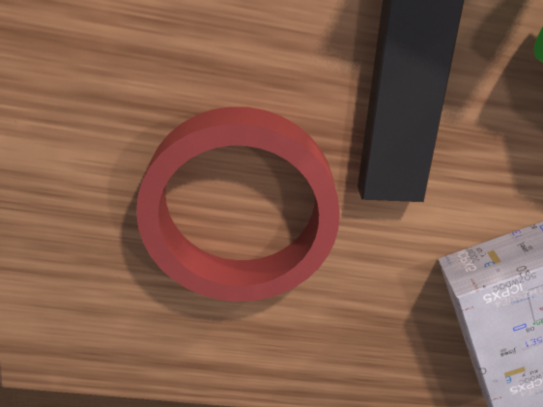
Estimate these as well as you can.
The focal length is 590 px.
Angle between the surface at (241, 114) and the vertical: 0°
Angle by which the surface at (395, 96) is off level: 0°
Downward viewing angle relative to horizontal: 63°
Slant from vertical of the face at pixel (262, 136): 90°
